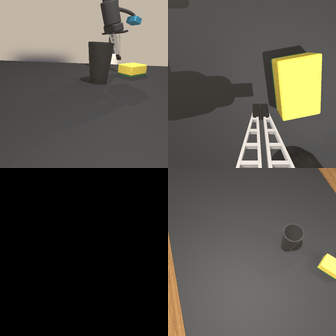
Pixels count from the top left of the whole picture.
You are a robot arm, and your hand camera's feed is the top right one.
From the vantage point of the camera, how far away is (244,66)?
17.6 cm

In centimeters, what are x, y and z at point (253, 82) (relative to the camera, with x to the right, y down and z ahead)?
(0.2, -0.3, 18.6)

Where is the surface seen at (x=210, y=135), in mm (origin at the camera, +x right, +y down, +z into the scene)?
(-76, 93, 209)

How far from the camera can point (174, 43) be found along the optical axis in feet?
0.52

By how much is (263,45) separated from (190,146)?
0.732 feet

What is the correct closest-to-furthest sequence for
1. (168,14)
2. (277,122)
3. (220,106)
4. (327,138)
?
(168,14)
(220,106)
(277,122)
(327,138)

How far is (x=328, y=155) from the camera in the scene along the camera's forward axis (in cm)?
25.4

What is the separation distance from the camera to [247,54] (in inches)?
6.74

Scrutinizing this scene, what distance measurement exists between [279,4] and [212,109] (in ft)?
0.61

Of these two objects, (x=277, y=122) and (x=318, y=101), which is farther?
(x=277, y=122)

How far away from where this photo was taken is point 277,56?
0.18 metres

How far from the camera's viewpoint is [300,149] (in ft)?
0.79

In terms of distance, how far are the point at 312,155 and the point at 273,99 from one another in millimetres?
154

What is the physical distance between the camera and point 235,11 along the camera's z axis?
0.501ft

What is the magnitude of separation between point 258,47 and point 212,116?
0.14 meters

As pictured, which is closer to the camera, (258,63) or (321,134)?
(258,63)

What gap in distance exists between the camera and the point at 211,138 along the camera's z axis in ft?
0.69
